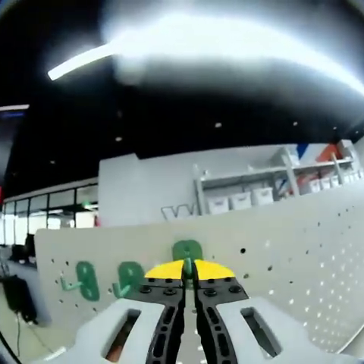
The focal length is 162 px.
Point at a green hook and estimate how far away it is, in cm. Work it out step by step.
Pixel: (187, 252)
Endpoints: (172, 250), (202, 250)
Size in the image = 202 − 172 = 30 px
Real size ≈ 2.4 cm
Distance = focal length × real size / size in the image = 162 × 2.4 / 30 = 13.0 cm
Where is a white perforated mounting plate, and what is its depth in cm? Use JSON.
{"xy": [306, 250], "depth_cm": 12.8}
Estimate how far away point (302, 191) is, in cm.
243.1
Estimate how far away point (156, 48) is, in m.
1.160
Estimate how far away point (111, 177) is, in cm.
263.2
